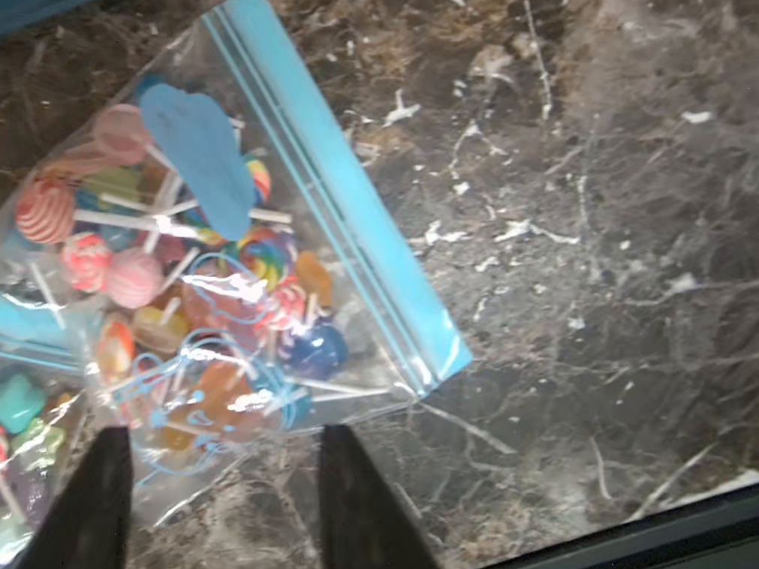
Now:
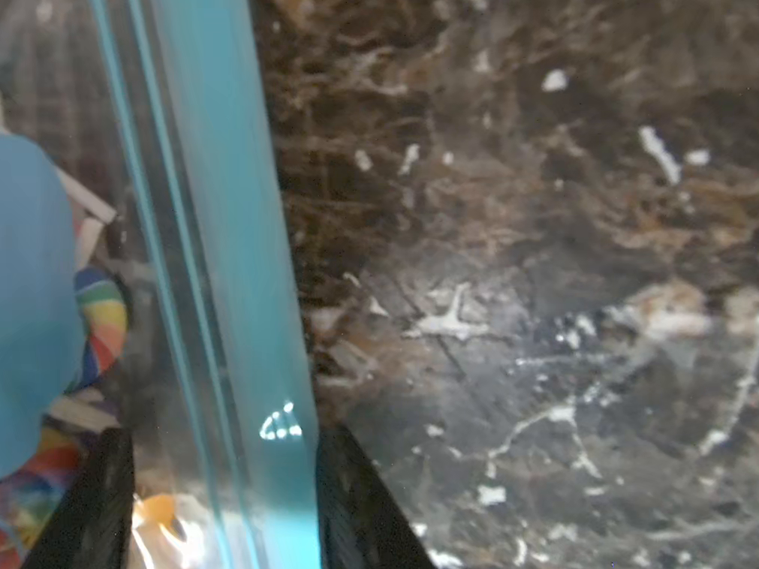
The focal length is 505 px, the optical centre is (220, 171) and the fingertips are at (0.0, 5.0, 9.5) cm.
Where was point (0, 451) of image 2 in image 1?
[233, 228]
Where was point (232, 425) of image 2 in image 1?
[333, 205]
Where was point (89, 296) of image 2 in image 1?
[241, 164]
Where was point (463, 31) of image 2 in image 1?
out of view
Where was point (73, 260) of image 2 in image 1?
[236, 147]
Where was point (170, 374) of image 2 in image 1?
[295, 190]
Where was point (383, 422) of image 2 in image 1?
[393, 174]
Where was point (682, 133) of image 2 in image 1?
out of view
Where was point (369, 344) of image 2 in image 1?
[370, 138]
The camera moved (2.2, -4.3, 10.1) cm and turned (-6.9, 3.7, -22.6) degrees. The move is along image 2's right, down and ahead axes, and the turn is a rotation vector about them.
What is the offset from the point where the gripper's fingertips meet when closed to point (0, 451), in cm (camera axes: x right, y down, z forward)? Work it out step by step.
Match in image 1: (233, 228)
Lens distortion: small
With the camera's turn undone = (233, 228) rotated by (6.9, -3.7, 22.6) degrees = (190, 163)
Disparity in y = 163 − 451 = -288 px
Pixels from centre = 163 − 171 = -8 px
Depth = (focal length × move down − pixels from centre × move ahead) / disparity = (505 × (-4.3) − (-8) × 10.1) / (-288) = (-2171.5 − (-80.8)) / (-288) = -2090.7 / (-288) = 7.3 cm
Right of the camera ≈ -3.2 cm
Down from the camera ≈ 3.8 cm
Offset = (right, down, depth) − fingertips = (-3.2, 3.8, 7.3) − (0.0, 5.0, 9.5) = (-3.2, -1.2, -2.2) cm
Between the fingers? no
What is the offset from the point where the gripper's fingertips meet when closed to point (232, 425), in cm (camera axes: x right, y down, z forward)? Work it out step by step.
Match in image 1: (333, 205)
Lens distortion: small
With the camera's turn undone = (333, 205) rotated by (6.9, -3.7, 22.6) degrees = (290, 179)
Disparity in y = 179 − 425 = -246 px
Pixels from centre = 179 − 171 = 8 px
Depth = (focal length × move down − pixels from centre × move ahead) / disparity = (505 × (-4.3) − 8 × 10.1) / (-246) = (-2171.5 − 80.8) / (-246) = -2252.3 / (-246) = 9.2 cm
Right of the camera ≈ 0.2 cm
Down from the camera ≈ 4.3 cm
Offset = (right, down, depth) − fingertips = (0.2, 4.3, 9.2) − (0.0, 5.0, 9.5) = (0.2, -0.7, -0.3) cm
Between the fingers? yes
